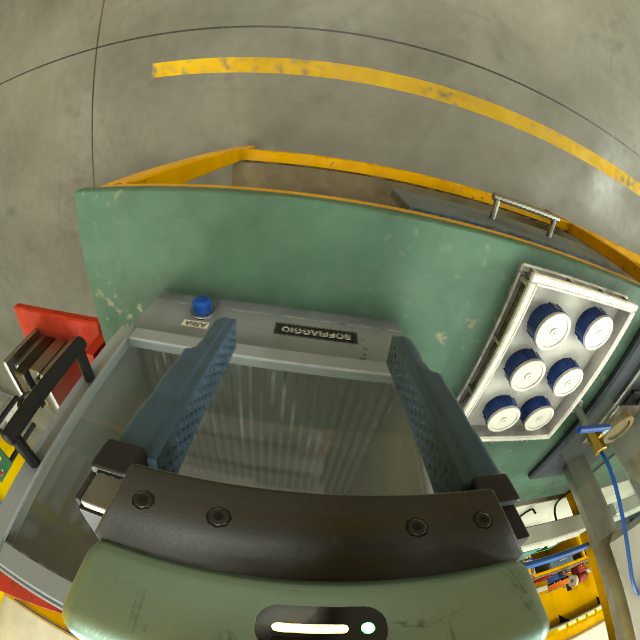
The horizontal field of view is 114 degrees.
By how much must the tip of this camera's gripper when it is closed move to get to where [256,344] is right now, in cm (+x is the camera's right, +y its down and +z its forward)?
(-6.0, 1.3, 14.8)

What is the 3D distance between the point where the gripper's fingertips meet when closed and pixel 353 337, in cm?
18.3

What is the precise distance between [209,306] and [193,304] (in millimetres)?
18

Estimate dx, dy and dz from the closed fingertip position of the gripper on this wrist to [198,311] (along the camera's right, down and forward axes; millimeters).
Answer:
(-128, -21, 166)

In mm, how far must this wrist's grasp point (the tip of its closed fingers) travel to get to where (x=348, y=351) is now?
163

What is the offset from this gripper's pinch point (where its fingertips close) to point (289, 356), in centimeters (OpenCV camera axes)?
(-2.4, 2.1, 11.8)

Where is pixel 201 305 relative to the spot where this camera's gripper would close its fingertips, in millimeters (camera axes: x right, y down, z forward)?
(-124, -27, 163)

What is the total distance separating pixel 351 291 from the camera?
14.40 inches

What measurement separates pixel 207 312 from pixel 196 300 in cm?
1.8

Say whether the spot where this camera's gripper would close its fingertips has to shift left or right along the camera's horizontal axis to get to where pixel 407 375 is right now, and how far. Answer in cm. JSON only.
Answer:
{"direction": "right", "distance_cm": 4.1}

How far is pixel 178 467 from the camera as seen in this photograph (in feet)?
0.28

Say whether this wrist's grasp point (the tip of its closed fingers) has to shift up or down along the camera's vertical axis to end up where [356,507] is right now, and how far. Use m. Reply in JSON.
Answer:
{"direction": "down", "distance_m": 0.025}

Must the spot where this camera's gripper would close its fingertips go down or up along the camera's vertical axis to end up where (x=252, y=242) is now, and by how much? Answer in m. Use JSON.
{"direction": "up", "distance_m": 0.095}

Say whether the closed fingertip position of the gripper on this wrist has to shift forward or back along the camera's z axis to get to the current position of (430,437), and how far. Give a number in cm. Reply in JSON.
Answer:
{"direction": "back", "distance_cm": 6.7}

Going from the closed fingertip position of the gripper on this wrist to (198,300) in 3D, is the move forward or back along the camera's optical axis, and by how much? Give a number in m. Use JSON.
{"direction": "forward", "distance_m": 0.166}

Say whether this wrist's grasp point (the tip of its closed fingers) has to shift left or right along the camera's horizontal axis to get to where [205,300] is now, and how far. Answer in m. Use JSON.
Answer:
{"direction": "left", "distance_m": 0.121}

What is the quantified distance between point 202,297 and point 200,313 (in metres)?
0.02

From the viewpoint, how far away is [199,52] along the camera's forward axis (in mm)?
812

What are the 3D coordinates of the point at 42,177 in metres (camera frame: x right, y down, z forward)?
(-1.328, -0.682, 1.029)

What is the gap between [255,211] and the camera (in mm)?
318
